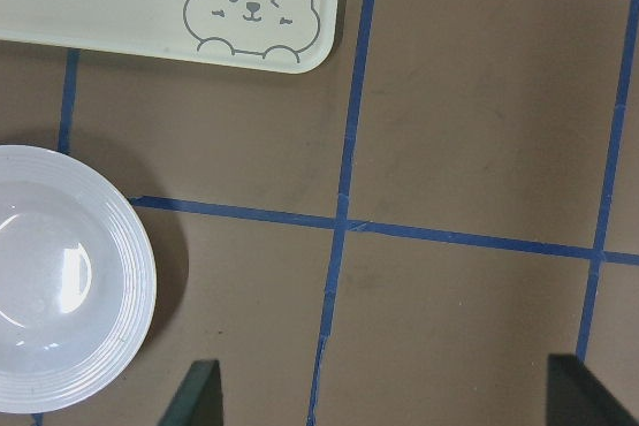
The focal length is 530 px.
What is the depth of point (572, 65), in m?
0.479
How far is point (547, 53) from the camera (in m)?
0.477
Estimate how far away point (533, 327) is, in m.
0.495
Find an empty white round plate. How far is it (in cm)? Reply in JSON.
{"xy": [51, 281], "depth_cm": 46.4}
